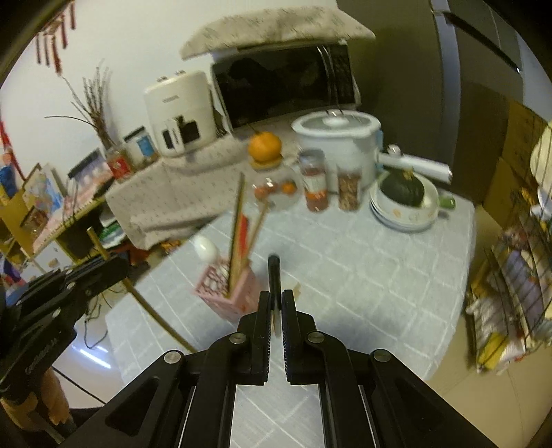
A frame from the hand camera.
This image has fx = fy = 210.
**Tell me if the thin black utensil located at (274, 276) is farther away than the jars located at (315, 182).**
No

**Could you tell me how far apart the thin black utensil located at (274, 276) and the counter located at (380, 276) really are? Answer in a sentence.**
That's roughly 30.3 cm.

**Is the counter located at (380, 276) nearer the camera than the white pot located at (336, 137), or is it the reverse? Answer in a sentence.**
The closer one is the counter.

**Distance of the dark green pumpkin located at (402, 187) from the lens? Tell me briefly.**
Somewhere near 36.7 cm.

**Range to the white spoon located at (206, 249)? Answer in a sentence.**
I'd say 31.9 cm.

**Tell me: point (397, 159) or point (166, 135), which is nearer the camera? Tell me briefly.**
Going with point (397, 159).

